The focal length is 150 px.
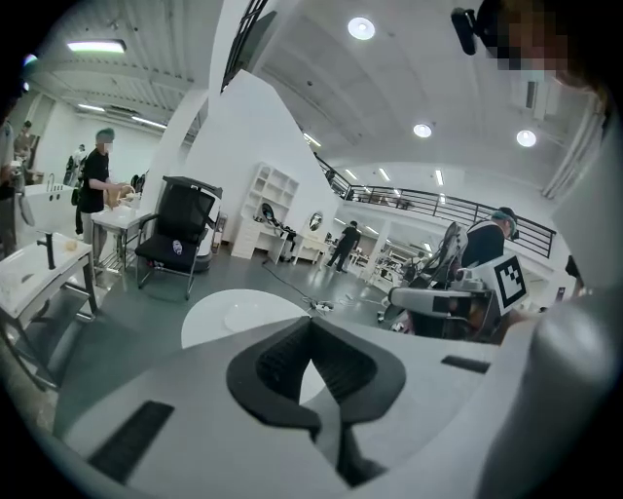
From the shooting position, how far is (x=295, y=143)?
2.96 metres

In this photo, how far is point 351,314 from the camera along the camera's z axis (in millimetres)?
2221

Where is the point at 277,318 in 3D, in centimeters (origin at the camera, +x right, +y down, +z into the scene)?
(-12.8, 29.1, 54.6)

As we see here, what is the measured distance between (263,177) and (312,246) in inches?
80.61

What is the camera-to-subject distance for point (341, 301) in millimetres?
2543

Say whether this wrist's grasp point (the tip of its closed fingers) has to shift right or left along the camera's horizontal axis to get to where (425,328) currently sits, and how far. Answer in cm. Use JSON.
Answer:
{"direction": "right", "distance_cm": 14.9}

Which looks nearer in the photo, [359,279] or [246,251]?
[246,251]

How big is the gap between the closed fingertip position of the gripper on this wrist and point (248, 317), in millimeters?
481

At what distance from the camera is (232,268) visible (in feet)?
6.90

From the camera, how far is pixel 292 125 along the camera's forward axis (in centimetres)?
275.5

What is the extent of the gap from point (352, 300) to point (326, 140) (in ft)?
25.78

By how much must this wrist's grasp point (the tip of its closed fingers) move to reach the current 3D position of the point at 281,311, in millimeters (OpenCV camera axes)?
(-130, 232, 489)

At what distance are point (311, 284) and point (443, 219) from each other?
4.27m

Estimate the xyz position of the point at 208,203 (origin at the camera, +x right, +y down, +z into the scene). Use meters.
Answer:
(-1.035, -0.436, 1.300)

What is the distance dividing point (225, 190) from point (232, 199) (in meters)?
0.22

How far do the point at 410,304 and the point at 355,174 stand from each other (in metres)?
10.12

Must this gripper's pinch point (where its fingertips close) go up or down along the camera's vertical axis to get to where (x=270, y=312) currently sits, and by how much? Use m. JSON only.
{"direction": "down", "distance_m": 0.220}

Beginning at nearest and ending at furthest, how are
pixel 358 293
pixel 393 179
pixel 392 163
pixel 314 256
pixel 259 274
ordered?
pixel 259 274
pixel 358 293
pixel 314 256
pixel 392 163
pixel 393 179

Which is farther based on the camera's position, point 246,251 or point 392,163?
point 392,163

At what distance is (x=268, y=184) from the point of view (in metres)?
2.87

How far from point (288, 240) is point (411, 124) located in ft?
19.46

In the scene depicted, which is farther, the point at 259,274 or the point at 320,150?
the point at 320,150

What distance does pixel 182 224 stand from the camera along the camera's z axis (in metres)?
1.15

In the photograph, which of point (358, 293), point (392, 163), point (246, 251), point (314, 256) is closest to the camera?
point (246, 251)

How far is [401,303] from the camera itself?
0.533 ft

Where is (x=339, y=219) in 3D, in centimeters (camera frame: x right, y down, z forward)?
(159.9, -142.0, 784.4)

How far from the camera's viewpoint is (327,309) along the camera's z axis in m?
2.08
